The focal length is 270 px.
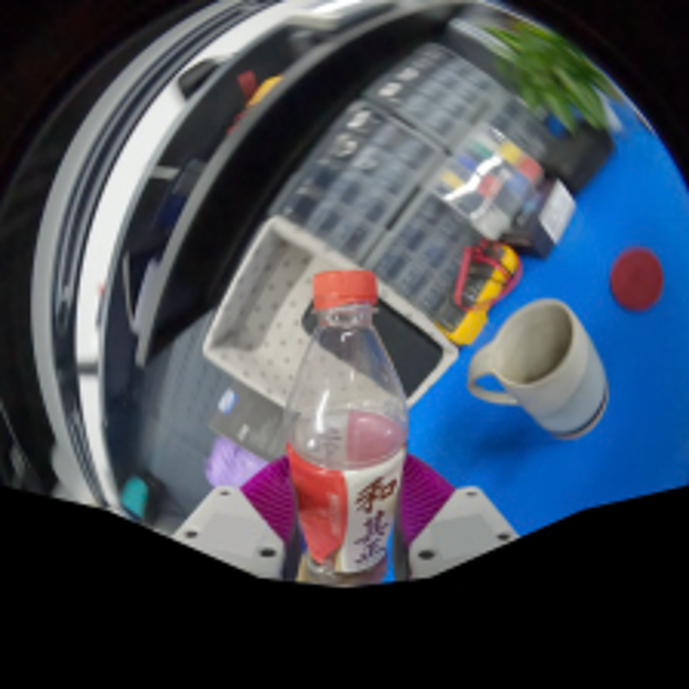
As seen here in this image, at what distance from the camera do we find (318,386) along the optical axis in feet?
0.331

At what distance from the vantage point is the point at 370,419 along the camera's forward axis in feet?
0.314

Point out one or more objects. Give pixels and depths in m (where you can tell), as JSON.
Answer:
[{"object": "keyboard", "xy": [416, 155], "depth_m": 0.359}, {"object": "yellow-and-red toy", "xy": [484, 293], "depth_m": 0.350}, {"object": "red disc", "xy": [638, 278]}, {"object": "clear plastic bottle", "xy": [346, 432]}, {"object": "grey wire basket", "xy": [284, 309]}, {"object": "white mug", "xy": [542, 367], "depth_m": 0.186}]

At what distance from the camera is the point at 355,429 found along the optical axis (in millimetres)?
95

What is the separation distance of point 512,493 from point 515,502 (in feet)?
0.038

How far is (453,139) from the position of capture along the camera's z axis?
0.338 m

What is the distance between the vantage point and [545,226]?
0.276 meters

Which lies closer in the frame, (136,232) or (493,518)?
(493,518)

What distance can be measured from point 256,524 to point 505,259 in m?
0.418

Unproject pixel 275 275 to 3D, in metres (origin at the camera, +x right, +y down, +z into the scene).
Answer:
(-0.118, -0.112, 0.426)

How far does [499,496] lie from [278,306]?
16.60 inches

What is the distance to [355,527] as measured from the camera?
0.337ft

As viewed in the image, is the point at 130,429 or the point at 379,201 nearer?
the point at 379,201

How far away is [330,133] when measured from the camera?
343 millimetres

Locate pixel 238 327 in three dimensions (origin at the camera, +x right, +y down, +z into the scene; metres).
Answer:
(-0.195, -0.028, 0.460)

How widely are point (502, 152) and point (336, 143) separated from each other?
0.926 ft

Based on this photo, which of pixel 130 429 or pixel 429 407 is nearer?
pixel 429 407

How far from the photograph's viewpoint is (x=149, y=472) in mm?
939
